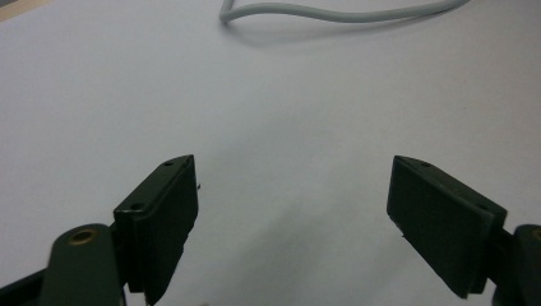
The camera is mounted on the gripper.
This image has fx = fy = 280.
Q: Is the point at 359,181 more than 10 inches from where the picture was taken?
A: no
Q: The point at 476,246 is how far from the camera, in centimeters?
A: The point at 476,246 sits about 6.6 centimeters away.
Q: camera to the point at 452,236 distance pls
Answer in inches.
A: Its depth is about 2.8 inches.
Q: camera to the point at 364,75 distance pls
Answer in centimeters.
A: I'd say 19.0 centimeters.
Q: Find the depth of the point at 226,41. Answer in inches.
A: About 8.9 inches from the camera.
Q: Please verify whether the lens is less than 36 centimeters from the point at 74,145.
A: yes
